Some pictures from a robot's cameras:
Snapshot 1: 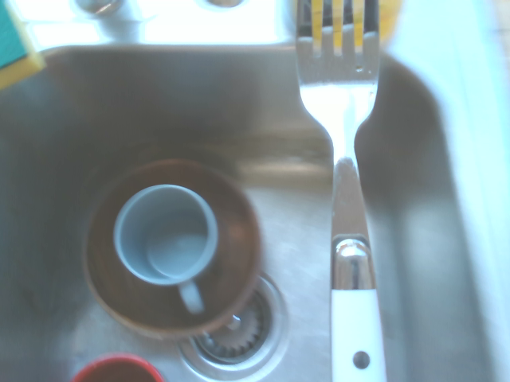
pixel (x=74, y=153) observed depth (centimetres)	50.3
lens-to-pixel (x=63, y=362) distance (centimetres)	47.5
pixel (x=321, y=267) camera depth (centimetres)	49.8
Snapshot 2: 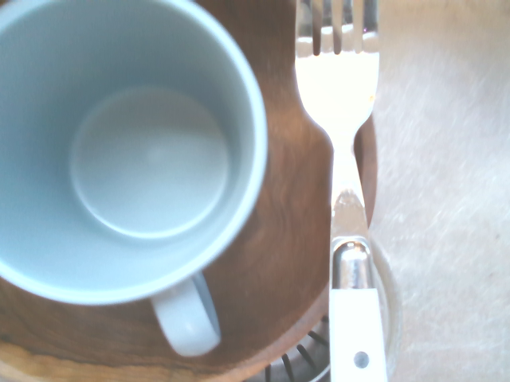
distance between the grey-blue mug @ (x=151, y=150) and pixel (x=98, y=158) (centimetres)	2.0
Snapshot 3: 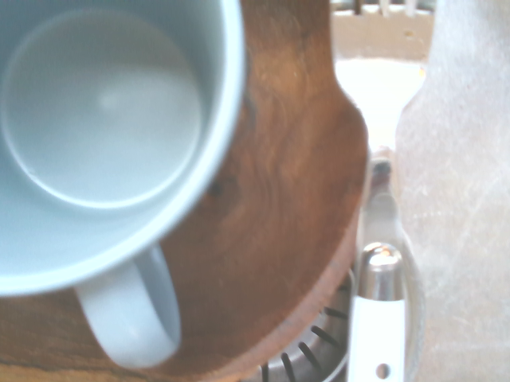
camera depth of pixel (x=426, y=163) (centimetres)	17.3
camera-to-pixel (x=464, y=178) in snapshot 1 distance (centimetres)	33.9
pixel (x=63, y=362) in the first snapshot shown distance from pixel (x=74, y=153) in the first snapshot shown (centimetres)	20.7
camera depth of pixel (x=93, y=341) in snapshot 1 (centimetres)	48.3
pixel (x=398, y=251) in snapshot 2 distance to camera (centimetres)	21.0
